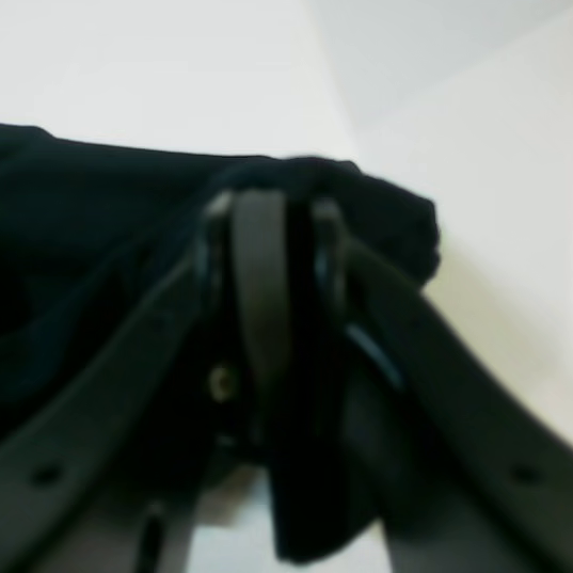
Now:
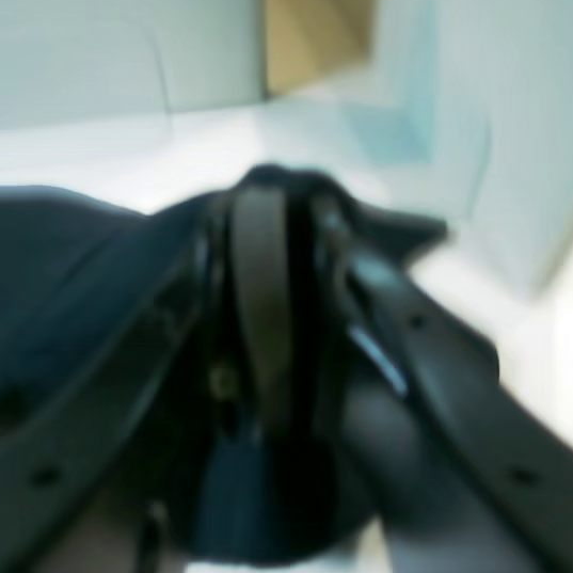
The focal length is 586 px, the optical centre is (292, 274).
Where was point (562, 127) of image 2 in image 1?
out of view
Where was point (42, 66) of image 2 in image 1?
out of view
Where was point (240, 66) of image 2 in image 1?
out of view
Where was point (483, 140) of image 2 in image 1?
out of view
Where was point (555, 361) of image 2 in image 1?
out of view
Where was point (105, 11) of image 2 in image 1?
out of view
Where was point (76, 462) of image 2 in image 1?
on the gripper
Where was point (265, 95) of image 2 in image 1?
out of view
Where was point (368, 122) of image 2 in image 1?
out of view
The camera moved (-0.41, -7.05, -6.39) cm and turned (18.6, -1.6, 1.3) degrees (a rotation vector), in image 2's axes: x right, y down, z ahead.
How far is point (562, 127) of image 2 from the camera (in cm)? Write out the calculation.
Match in image 1: out of view, so can't triangulate
Depth by eye ~ 37.1 cm
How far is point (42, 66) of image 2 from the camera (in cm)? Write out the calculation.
Match in image 1: out of view, so can't triangulate
Depth by eye ~ 56.3 cm
